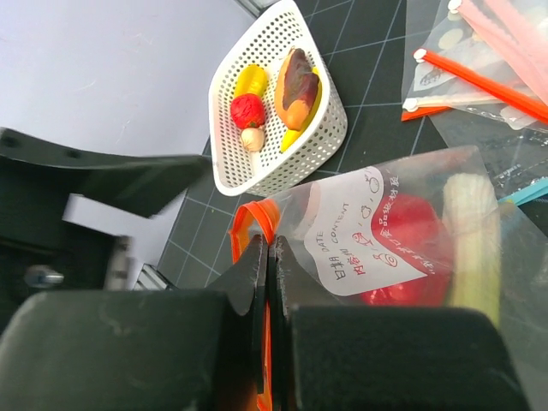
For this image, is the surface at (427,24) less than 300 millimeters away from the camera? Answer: Nope.
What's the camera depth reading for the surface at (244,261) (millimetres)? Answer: 109 millimeters.
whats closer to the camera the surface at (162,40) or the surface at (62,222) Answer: The surface at (62,222).
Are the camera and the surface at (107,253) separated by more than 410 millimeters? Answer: Nope.
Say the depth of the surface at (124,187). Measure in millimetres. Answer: 205 millimeters.
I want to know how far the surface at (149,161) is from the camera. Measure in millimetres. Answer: 195 millimeters.
